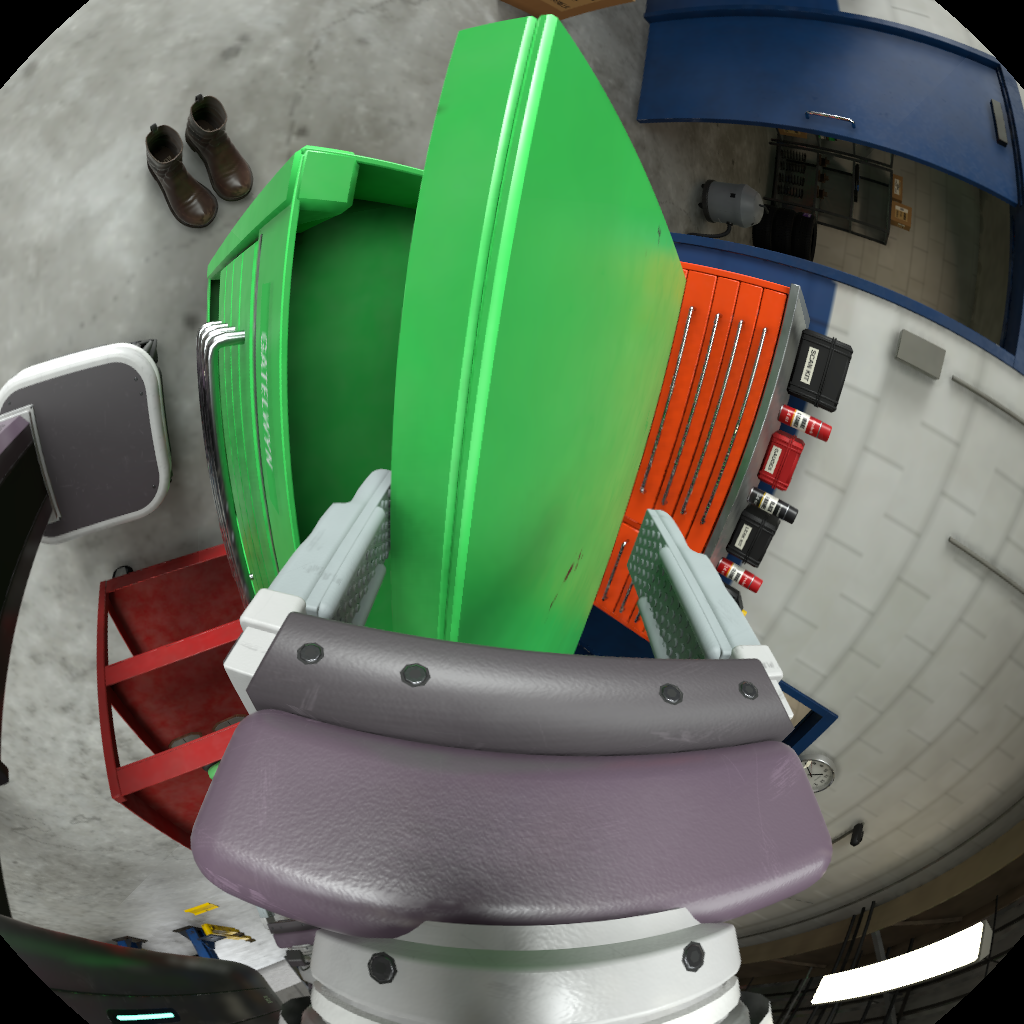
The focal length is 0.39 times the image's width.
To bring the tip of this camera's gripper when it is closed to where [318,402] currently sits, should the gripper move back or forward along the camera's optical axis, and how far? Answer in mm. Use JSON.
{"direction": "forward", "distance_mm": 160}

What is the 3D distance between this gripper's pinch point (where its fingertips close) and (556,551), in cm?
9.4

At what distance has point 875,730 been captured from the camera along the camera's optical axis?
118.9 cm

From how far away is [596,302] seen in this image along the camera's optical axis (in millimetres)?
149

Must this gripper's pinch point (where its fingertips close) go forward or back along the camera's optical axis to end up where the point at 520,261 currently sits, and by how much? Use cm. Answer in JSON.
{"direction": "back", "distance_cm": 6.6}

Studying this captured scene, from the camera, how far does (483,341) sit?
0.093 meters

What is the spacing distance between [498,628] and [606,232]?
18.3 cm

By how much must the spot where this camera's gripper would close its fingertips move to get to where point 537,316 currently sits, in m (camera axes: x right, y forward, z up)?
(0.004, -0.046, 0.061)

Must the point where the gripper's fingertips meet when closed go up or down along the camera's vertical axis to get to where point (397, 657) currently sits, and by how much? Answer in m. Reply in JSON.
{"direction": "down", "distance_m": 0.020}

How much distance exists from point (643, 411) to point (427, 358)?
0.346 m

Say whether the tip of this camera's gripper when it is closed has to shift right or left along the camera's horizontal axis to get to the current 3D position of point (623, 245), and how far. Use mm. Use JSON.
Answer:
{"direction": "right", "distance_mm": 49}

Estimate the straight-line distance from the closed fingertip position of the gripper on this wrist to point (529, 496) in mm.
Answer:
12

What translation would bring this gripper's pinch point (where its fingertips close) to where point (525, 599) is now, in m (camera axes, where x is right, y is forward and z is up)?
(0.004, 0.062, -0.044)

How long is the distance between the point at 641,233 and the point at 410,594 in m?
0.216

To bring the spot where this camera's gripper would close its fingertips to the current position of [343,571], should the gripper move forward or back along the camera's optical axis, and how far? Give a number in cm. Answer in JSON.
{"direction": "back", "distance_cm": 6.2}

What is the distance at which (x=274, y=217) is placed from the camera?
176 mm

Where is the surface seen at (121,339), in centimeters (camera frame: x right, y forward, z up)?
(-98.2, 59.2, 43.4)

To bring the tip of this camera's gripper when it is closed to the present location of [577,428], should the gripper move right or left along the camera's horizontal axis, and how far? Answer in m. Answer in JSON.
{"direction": "right", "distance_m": 0.028}

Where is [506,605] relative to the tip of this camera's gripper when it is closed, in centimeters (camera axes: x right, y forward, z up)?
(-0.6, 3.2, -4.0)

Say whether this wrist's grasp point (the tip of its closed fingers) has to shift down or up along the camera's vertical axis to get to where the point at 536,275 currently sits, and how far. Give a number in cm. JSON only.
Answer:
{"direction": "up", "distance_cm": 6.9}
